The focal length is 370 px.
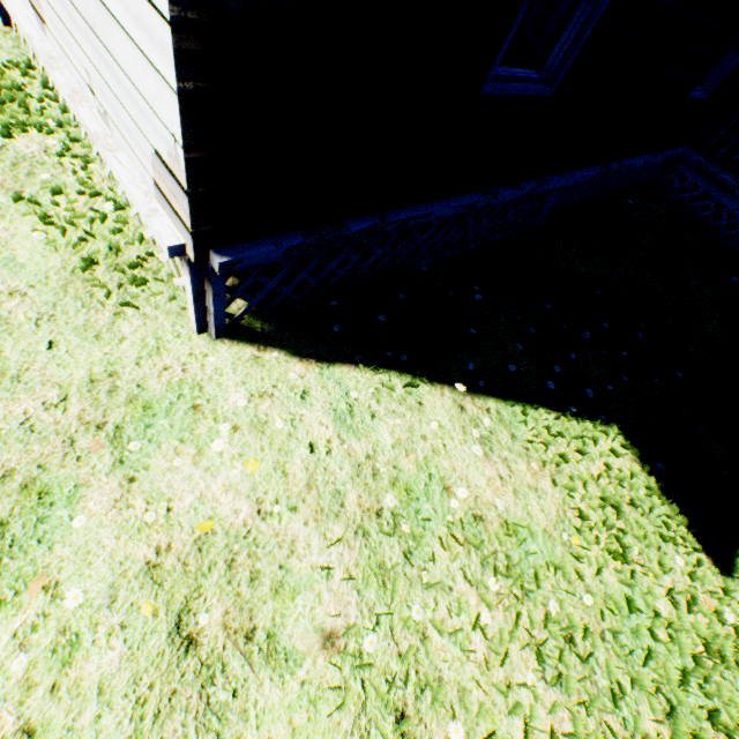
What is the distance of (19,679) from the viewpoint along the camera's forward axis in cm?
167

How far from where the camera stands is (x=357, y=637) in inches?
83.5

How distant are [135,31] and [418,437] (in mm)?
2789

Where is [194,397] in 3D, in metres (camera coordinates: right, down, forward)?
(-1.28, 0.21, 2.70)

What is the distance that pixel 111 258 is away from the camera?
316 centimetres

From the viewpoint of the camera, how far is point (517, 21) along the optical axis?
2311 mm

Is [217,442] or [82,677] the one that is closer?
[82,677]

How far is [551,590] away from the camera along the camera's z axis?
2604 mm

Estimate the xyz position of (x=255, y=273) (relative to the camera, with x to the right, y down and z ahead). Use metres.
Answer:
(-0.87, -0.73, 2.81)

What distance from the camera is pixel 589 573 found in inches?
109

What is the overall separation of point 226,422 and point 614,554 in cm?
300

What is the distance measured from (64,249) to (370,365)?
8.91ft

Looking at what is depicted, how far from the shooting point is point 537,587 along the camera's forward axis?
8.43ft

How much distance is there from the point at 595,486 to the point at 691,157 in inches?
321

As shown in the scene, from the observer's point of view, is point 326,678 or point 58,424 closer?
point 326,678

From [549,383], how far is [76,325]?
4.26 meters

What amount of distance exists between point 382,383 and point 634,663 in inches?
103

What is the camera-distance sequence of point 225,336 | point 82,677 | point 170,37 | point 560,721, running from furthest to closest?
point 225,336
point 560,721
point 82,677
point 170,37

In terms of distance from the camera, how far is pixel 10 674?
1.66m

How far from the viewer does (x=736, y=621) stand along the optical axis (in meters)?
2.98

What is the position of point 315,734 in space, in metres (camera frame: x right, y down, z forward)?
(-0.27, 1.84, 1.86)

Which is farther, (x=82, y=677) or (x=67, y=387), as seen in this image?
(x=67, y=387)

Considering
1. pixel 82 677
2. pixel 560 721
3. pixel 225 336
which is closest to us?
pixel 82 677
